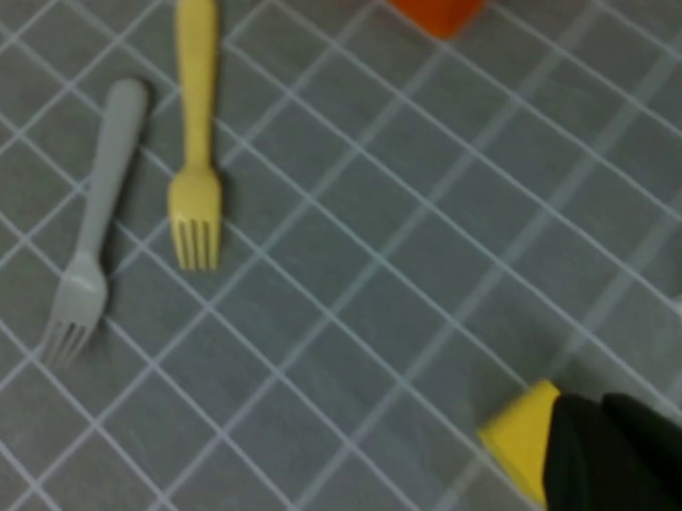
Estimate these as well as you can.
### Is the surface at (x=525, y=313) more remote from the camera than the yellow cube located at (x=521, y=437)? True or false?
True.

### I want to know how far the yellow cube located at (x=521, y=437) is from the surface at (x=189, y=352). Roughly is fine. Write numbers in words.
One hundred sixty-nine millimetres.

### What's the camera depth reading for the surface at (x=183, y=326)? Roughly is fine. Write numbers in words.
Three hundred forty-two millimetres.

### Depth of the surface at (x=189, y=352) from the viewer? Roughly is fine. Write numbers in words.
Three hundred thirty-eight millimetres.

